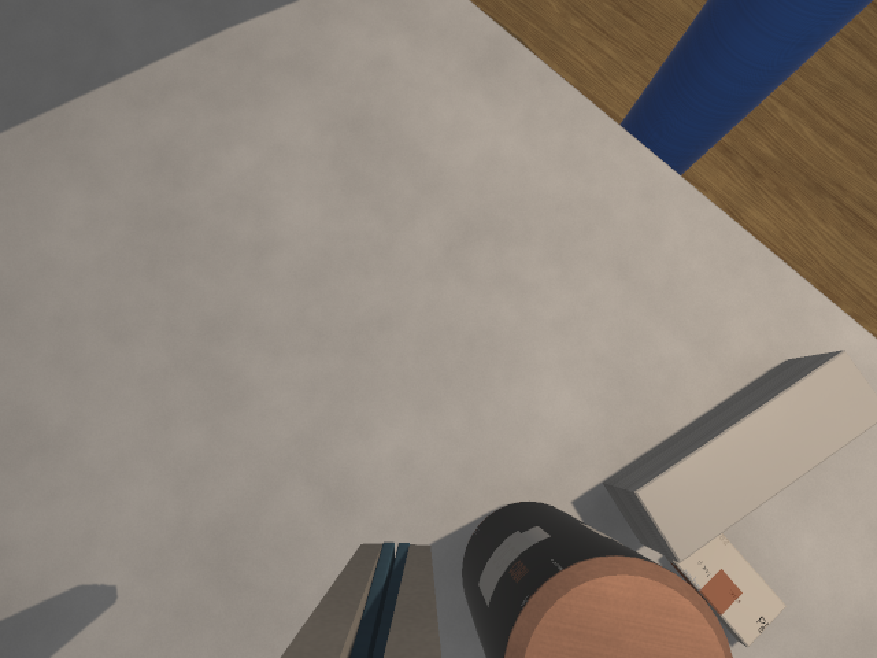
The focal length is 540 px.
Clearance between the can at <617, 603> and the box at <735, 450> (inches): 0.9
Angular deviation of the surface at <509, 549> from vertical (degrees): 0
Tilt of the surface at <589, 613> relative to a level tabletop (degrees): 0
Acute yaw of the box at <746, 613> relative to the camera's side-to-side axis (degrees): 50
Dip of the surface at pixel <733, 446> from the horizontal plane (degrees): 0
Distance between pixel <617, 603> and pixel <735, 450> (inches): 4.9
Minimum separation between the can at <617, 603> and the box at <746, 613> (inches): 1.4
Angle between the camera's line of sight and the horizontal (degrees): 80
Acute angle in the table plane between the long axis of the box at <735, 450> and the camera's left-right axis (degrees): 31
